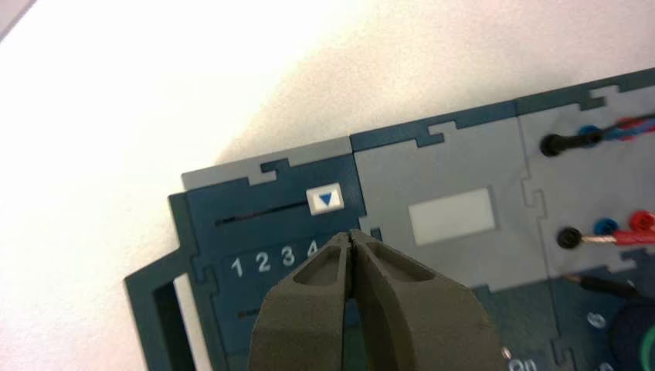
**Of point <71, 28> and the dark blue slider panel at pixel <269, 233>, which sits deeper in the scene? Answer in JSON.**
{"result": "point <71, 28>"}

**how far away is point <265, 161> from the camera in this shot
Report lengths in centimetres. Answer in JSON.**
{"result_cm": 19.1}

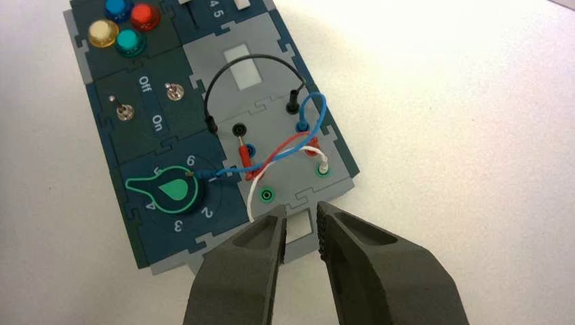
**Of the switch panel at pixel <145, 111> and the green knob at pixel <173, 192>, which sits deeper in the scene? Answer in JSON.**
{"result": "switch panel"}

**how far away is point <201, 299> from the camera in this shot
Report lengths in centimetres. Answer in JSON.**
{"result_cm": 6.9}

